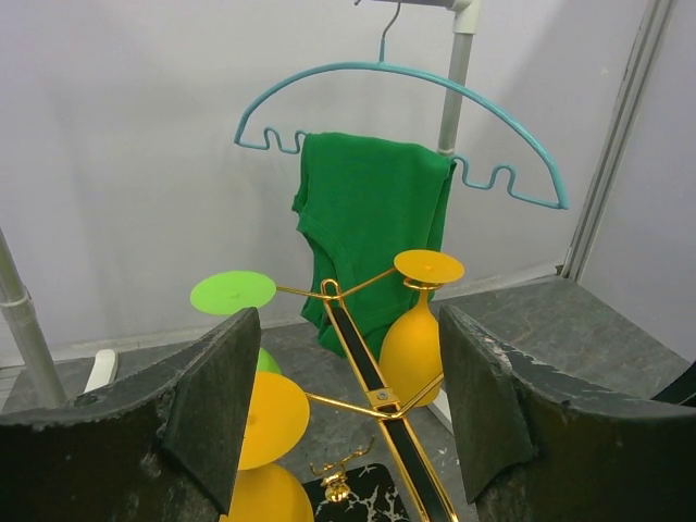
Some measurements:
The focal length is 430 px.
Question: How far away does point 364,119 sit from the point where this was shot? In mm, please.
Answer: ~669 mm

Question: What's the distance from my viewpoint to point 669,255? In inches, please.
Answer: ~31.6 in

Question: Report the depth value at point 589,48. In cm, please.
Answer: ~75.5 cm

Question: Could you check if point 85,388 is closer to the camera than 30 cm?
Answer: no

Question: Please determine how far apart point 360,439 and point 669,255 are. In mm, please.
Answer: ~683 mm

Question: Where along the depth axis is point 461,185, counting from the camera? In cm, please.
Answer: ~79.3 cm

